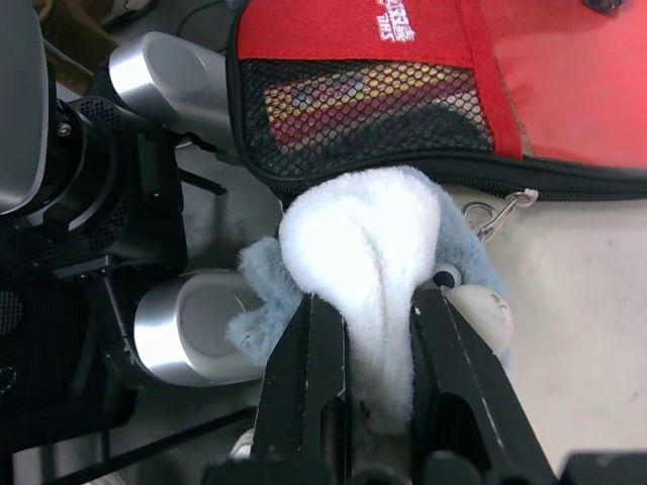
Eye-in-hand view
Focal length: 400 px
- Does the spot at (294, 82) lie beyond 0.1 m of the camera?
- Yes
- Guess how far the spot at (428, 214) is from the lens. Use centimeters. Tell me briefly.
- The distance from the camera to the spot at (428, 214) is 8.8 cm.
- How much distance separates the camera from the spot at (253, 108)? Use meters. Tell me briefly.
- The depth of the spot at (253, 108) is 0.184 m.
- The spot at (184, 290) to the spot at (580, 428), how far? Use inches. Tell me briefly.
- The distance from the spot at (184, 290) to the spot at (580, 428) is 10.1 in.
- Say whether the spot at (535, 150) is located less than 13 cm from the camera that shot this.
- No
